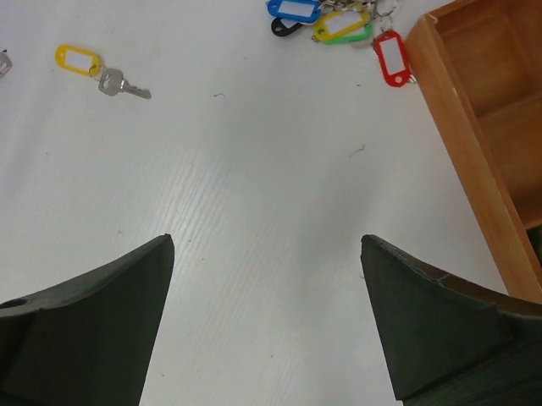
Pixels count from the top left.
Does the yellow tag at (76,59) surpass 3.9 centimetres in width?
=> no
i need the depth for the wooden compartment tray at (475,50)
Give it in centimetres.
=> Maybe 27.6 centimetres.
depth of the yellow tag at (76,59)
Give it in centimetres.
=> 31.3 centimetres from the camera.
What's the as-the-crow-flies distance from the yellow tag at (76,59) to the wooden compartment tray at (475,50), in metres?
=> approx 0.361 metres
